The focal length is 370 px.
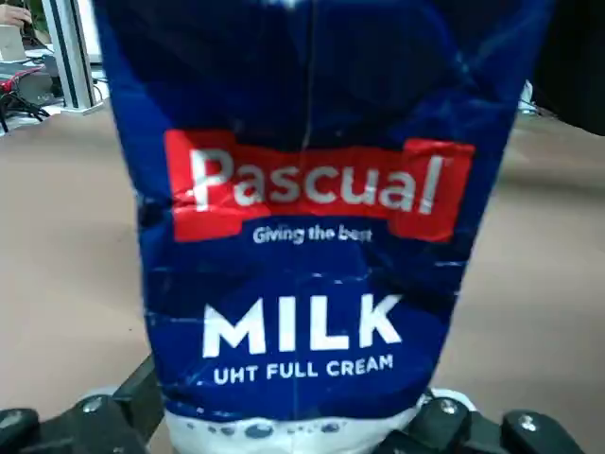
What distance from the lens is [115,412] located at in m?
0.094

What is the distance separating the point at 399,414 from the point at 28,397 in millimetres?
220

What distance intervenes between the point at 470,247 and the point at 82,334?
258 millimetres

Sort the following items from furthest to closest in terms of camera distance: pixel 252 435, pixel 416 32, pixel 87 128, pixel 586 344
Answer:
pixel 87 128 > pixel 586 344 > pixel 252 435 > pixel 416 32

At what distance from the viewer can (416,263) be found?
72mm

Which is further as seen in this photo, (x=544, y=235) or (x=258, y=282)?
(x=544, y=235)

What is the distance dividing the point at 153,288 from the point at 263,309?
2.0cm

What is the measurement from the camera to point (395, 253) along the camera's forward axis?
0.071 meters

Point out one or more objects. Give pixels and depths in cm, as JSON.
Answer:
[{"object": "milk", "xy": [302, 265], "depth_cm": 6.9}]

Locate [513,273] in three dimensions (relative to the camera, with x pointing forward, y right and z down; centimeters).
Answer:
(34.9, 20.1, 4.0)

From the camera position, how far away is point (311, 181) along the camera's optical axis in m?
0.064

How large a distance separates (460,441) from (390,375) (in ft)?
0.083

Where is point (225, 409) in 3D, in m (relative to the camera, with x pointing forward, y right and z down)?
(0.076, -0.016, 0.037)

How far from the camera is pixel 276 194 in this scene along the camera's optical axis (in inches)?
2.54

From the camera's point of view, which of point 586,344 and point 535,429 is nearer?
point 535,429

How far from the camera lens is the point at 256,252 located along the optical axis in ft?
0.220

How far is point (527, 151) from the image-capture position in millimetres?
722

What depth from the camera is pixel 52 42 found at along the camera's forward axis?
0.638 meters
